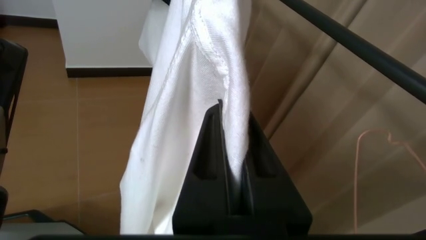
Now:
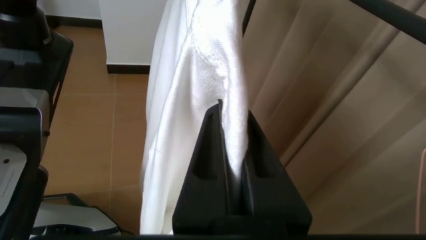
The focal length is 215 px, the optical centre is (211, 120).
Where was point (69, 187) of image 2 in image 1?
[31, 202]
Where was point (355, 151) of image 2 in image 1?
[313, 142]
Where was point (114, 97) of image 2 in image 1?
[76, 103]
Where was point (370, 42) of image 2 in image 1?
[320, 44]
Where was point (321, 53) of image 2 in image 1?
[279, 54]
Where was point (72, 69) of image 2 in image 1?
[26, 74]
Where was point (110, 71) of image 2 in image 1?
[70, 75]
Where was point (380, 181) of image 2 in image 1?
[335, 168]
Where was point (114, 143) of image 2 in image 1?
[79, 152]
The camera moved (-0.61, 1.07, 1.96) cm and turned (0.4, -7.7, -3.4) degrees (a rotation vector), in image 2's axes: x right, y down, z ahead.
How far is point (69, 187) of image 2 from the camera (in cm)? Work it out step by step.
Same point in image 1: (31, 202)
Lens distortion: too large to triangulate
Estimated depth ≈ 103.3 cm
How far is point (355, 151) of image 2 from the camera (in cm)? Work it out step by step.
Same point in image 1: (313, 142)
Lens distortion: small
Corrected for the turn = (313, 142) rotated by (-0.4, 7.7, 3.4) degrees = (349, 153)
Parallax in x = 349 − 355 = -6 px, too small to triangulate
Estimated depth ≈ 63.7 cm
